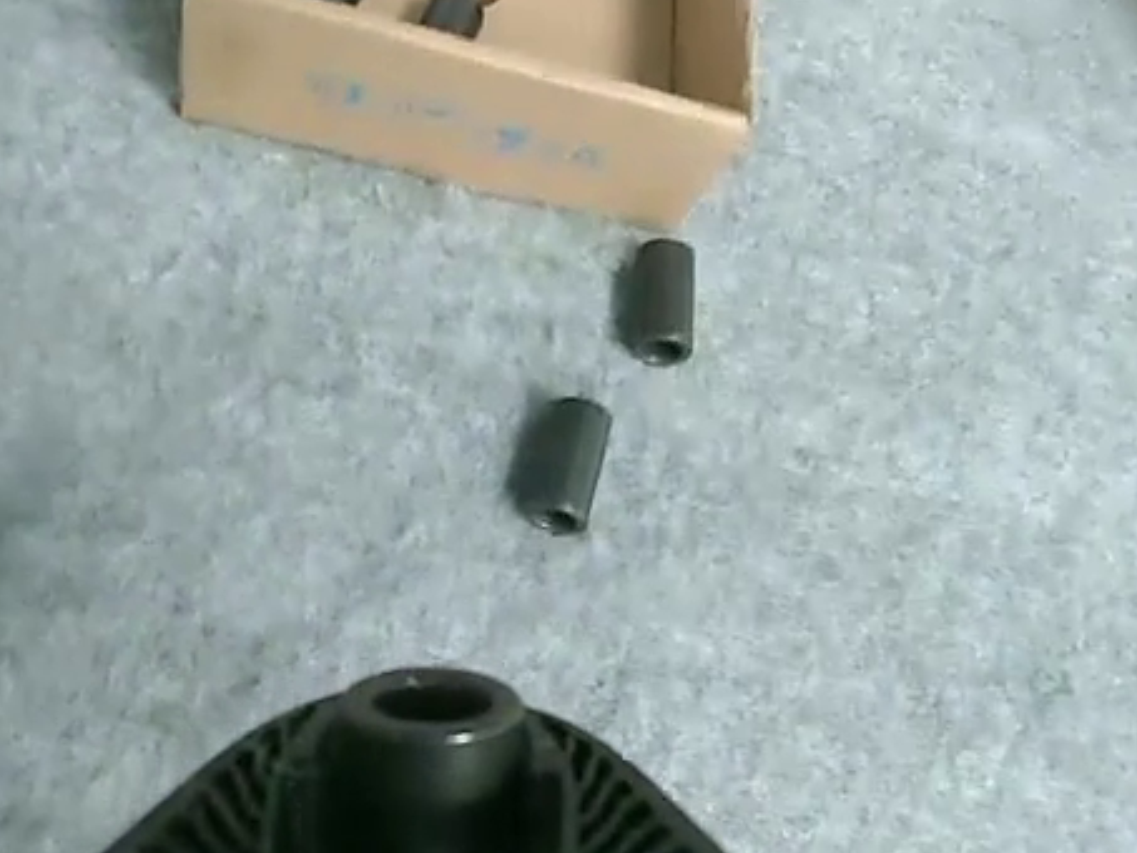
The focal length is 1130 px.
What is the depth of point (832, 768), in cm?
30.2
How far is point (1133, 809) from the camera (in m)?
0.32
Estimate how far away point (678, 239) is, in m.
0.33
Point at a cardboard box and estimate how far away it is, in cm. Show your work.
Location: (463, 131)
Endpoints: (179, 74), (754, 74)
Span in pixels = 754 - 179 = 575 px
True span ~ 15.7 cm
Depth = focal length * true span / span in pixels = 1130 * 15.7 / 575 = 30.9 cm
